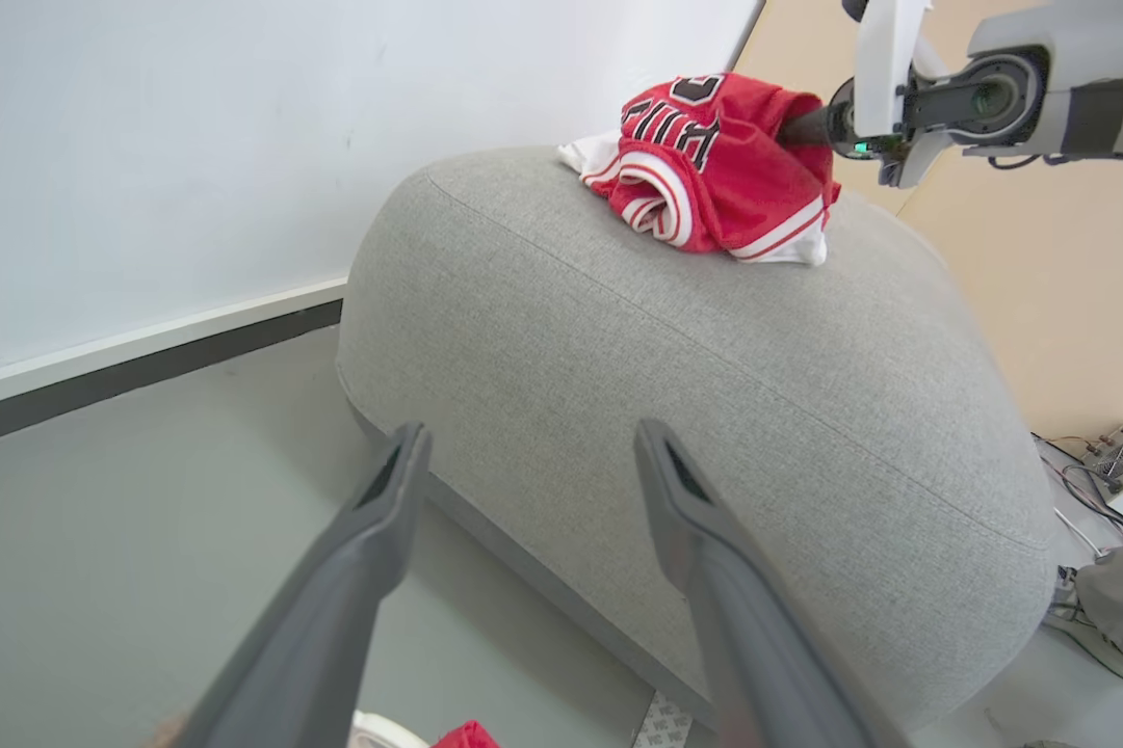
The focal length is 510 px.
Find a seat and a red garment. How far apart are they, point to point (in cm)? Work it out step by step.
Seat: pixel (686, 363), depth ≈ 31.8 cm
Red garment: pixel (717, 156), depth ≈ 33.7 cm
Gap across the image ≈ 14.4 cm
Depth gap = 33.7 - 31.8 = 1.9 cm
Straight-line distance = √(gap across the image² + depth gap²) = √(14.4² + 1.9²) = 14.5 cm
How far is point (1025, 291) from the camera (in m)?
1.193
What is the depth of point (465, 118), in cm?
71.2
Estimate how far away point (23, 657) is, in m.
0.340
